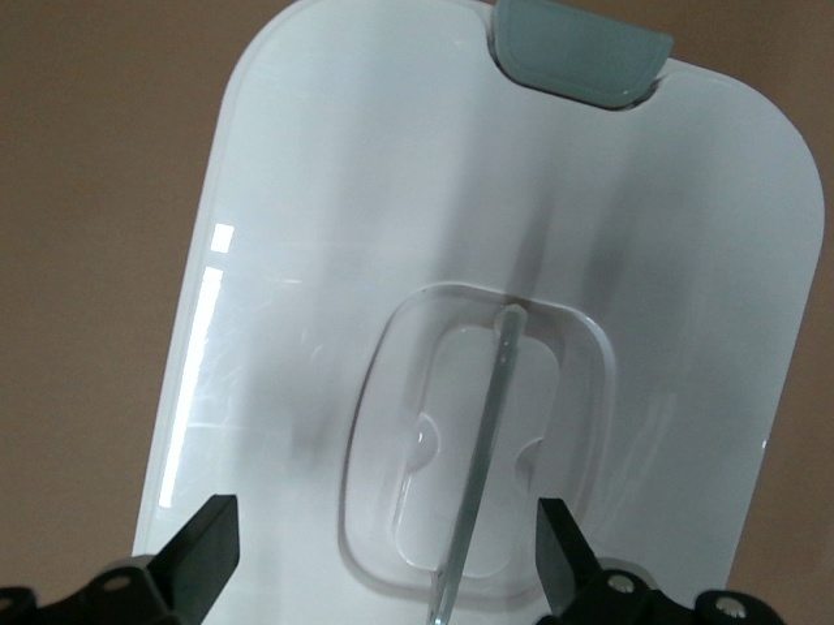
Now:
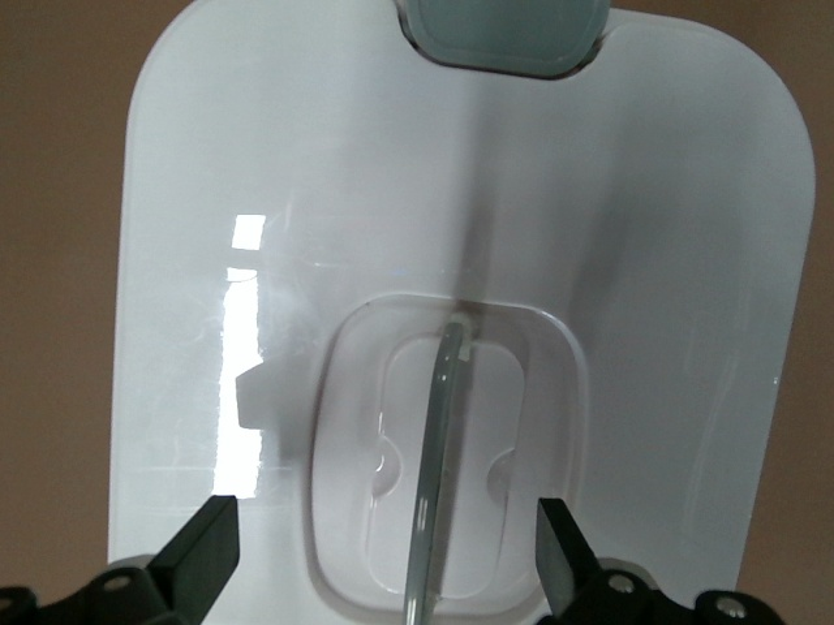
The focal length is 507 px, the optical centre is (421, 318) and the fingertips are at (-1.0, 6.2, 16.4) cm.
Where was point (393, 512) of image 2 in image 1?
[424, 488]
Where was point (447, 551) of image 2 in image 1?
[472, 532]
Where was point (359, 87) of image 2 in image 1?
[446, 95]
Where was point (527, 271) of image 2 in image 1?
[573, 277]
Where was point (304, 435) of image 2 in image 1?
[349, 408]
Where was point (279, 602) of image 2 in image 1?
[304, 570]
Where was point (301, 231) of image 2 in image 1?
[375, 217]
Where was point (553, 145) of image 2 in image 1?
[607, 168]
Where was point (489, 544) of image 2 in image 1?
[510, 529]
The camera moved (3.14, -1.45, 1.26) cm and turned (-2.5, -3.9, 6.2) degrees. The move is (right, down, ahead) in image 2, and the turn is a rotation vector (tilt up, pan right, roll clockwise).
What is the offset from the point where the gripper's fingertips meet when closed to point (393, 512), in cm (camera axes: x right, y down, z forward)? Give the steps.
In image 1: (424, 488)
Lens distortion: small
Without the rotation = (424, 488) rotated by (2.5, 3.9, -6.2) degrees = (475, 461)
Disparity in x = 475 − 393 = 82 px
Pixels from centre = 475 − 421 = 54 px
Depth = (focal length × move right − pixels from centre × move ahead) ÷ disparity = (507 × 3.14 − 54 × 1.26) ÷ 82 = (1591.98 − 68.04) ÷ 82 = 1523.94 ÷ 82 = 18.6 cm
Right of the camera = (x − centre x) × depth ÷ focal length = (393 − 421) × 18.6 ÷ 507 = -1.0 cm
Down from the camera = (y − centre y) × depth ÷ focal length = (512 − 318) × 18.6 ÷ 507 = 7.1 cm
Offset = (right, down, depth) − fingertips = (-1.0, 7.1, 18.6) − (-1.0, 6.2, 16.4) = (0.0, 0.9, 2.2) cm
Is that point where the fingertips would close? no
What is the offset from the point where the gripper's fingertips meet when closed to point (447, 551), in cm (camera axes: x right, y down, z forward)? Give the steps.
In image 1: (472, 532)
Lens distortion: small
Without the rotation = (472, 532) rotated by (2.5, 3.9, -6.2) degrees = (528, 500)
Disparity in x = 528 − 447 = 81 px
Pixels from centre = 528 − 421 = 107 px
Depth = (focal length × move right − pixels from centre × move ahead) ÷ disparity = (507 × 3.14 − 107 × 1.26) ÷ 81 = (1591.98 − 134.82) ÷ 81 = 1457.16 ÷ 81 = 18.0 cm
Right of the camera = (x − centre x) × depth ÷ focal length = (447 − 421) × 18.0 ÷ 507 = 0.9 cm
Down from the camera = (y − centre y) × depth ÷ focal length = (551 − 318) × 18.0 ÷ 507 = 8.3 cm
Offset = (right, down, depth) − fingertips = (0.9, 8.3, 18.0) − (-1.0, 6.2, 16.4) = (1.9, 2.1, 1.6) cm
Is that point where the fingertips would close? no
